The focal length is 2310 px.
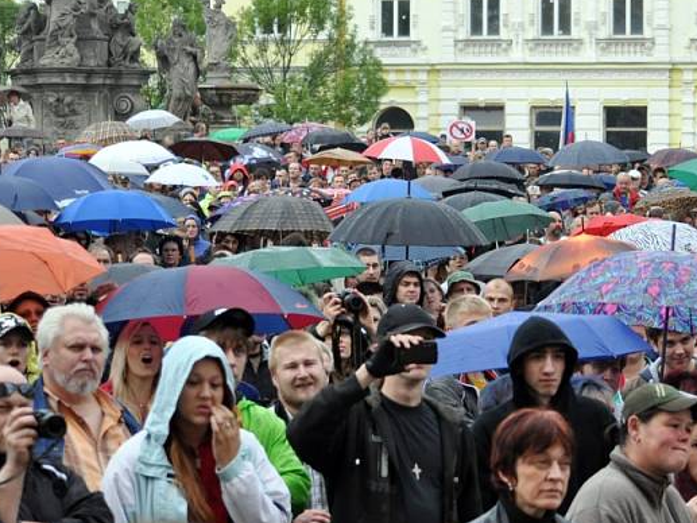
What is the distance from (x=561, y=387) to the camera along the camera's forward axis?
30.0 feet

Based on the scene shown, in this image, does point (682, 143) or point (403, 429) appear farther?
point (682, 143)

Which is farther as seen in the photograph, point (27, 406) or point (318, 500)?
point (318, 500)

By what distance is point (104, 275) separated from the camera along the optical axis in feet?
45.5

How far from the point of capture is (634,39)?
67089 mm

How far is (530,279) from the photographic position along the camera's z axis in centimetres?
1544

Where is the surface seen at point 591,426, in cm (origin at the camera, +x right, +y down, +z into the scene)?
(98, 67, 927)

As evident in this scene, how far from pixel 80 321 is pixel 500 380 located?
2.57 meters

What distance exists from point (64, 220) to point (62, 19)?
63.2ft

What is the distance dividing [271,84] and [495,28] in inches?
314

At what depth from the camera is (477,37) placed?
68.5 metres

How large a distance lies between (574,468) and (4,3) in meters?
61.5

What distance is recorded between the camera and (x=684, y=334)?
11.7 meters

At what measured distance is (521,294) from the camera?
16.1 metres

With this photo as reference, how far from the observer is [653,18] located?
67.0 m

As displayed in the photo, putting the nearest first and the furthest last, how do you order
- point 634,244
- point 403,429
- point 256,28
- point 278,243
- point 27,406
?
point 27,406, point 403,429, point 634,244, point 278,243, point 256,28

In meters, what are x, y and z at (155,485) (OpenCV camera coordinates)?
(-0.63, 0.73, 7.51)

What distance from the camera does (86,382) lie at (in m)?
8.28

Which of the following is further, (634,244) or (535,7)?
(535,7)

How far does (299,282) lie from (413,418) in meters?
6.25

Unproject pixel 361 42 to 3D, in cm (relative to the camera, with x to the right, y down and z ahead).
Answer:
(39, -641, 6749)

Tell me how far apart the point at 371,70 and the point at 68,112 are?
27.5 meters

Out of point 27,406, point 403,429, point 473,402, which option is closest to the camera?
point 27,406
